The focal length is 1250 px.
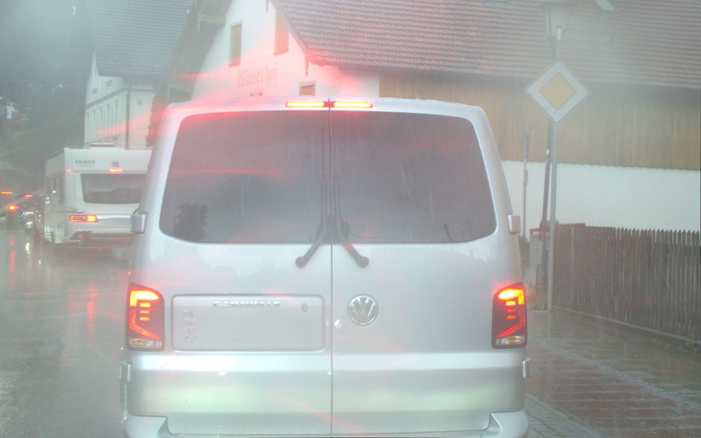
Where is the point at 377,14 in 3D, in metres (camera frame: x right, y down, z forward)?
(0.80, -5.43, 34.22)

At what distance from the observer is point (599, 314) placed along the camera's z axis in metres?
14.4

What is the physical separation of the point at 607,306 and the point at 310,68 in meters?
21.1

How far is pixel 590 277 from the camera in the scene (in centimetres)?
1494

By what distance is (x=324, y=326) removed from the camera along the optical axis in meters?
5.16

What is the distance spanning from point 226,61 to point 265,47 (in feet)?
11.6

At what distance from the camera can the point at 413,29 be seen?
33.7m

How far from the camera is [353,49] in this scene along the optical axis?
105 ft

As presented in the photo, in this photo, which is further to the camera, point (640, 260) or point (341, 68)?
point (341, 68)

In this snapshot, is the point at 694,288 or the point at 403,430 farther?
the point at 694,288

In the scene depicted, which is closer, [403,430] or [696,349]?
[403,430]

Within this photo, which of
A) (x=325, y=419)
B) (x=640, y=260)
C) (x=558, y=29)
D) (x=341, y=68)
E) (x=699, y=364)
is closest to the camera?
(x=325, y=419)

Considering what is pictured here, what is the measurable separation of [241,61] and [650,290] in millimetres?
28054

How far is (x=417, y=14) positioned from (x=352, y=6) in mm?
1858

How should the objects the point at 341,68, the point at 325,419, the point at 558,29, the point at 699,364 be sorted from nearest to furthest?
the point at 325,419
the point at 699,364
the point at 341,68
the point at 558,29

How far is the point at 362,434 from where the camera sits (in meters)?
5.25

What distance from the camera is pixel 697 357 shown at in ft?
36.9

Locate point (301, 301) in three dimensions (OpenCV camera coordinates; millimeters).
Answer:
(-198, 362, 5254)

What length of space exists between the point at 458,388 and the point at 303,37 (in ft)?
99.6

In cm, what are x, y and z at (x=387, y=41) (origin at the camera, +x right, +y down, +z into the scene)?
(103, -452, 3278)

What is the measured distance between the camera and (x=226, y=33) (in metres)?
40.8

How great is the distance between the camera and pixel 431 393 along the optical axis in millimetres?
5267

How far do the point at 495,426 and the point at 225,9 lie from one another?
35748 mm
